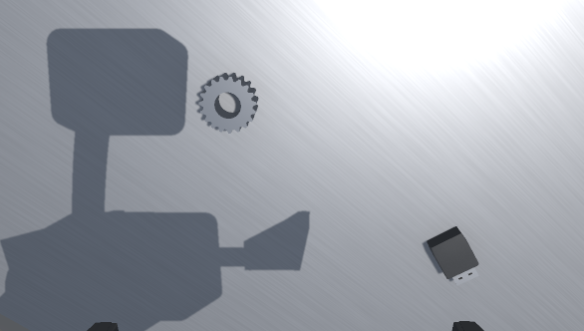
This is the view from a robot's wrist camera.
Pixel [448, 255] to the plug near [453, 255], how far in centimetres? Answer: Somewhere around 0.3 centimetres.
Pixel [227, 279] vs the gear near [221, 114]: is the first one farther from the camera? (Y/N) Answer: Y
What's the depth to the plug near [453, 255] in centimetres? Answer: The depth is 23.1 centimetres.
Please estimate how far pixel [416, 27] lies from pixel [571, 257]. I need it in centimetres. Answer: Looks like 17.0 centimetres.
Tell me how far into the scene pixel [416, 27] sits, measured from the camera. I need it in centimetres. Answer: Around 19.6 centimetres.
